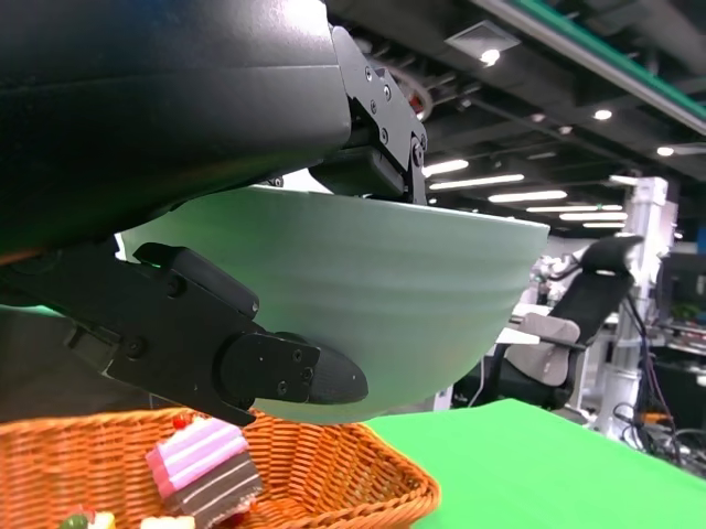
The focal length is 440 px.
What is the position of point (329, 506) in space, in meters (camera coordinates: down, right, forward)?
(0.204, -0.027, 0.363)

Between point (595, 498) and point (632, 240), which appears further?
point (632, 240)

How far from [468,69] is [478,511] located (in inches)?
173.78

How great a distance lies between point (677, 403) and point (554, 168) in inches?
157.21

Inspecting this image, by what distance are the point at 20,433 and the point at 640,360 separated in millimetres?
2710

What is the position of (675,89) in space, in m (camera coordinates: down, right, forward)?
(-1.700, 3.049, 4.132)

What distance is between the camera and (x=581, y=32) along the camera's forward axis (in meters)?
3.415

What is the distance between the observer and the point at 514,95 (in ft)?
15.069

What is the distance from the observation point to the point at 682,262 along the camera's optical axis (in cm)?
284.4

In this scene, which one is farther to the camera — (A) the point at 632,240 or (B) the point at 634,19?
(B) the point at 634,19

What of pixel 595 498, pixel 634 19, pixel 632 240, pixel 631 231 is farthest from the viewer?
pixel 634 19

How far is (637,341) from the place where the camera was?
2306mm

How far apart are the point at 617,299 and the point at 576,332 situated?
0.269 m

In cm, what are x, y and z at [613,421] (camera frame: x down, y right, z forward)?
(85.8, 138.9, 234.6)

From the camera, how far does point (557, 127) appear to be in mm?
4870

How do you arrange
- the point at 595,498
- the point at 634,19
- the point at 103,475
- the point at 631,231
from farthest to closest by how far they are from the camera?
the point at 634,19, the point at 631,231, the point at 595,498, the point at 103,475

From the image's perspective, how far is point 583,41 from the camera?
135.09 inches

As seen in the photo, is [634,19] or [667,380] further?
[634,19]

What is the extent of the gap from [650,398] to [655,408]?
0.069m

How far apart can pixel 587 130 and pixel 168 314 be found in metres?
5.728

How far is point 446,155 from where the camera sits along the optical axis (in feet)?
19.976

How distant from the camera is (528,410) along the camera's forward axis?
0.725m

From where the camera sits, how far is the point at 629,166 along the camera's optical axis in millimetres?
5454
